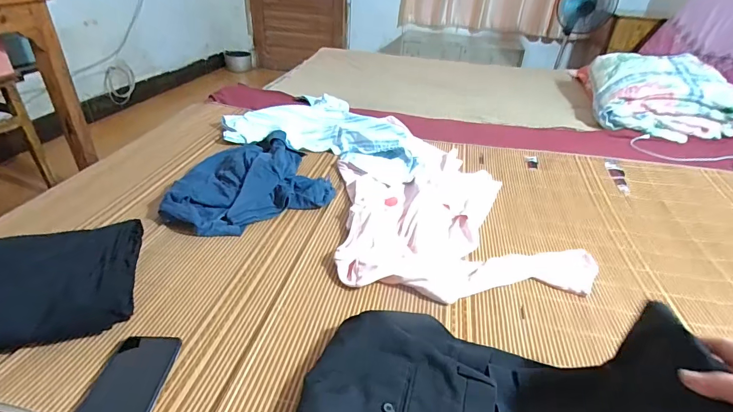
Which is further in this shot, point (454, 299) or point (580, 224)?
point (580, 224)

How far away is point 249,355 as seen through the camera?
533 millimetres

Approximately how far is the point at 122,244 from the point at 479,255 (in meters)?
0.609

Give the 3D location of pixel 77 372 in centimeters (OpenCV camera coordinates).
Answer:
(-35.3, 20.3, 48.1)

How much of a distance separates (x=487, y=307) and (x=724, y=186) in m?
0.888

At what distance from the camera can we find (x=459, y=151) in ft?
3.735

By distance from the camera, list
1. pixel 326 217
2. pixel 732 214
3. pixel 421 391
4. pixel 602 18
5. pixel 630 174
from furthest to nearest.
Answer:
pixel 602 18, pixel 630 174, pixel 732 214, pixel 326 217, pixel 421 391

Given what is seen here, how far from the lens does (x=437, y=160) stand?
107.8cm

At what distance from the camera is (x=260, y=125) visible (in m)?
1.107

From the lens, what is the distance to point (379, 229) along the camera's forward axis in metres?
0.790

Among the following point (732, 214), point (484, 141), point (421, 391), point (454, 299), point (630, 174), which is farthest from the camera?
point (484, 141)

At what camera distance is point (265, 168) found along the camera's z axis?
857mm

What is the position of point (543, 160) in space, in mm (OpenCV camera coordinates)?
(503, -131, 1121)

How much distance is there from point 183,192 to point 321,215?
27.8 cm

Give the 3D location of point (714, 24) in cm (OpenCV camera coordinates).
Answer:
(152.6, -79.8, 172.7)

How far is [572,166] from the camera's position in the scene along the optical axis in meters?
1.106

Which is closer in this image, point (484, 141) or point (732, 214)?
point (732, 214)

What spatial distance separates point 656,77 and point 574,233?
87.5 centimetres

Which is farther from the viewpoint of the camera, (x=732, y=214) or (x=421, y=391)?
(x=732, y=214)

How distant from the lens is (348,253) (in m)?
0.691

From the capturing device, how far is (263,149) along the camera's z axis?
945 mm

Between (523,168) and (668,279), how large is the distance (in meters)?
0.442

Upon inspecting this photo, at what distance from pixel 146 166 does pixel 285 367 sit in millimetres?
676
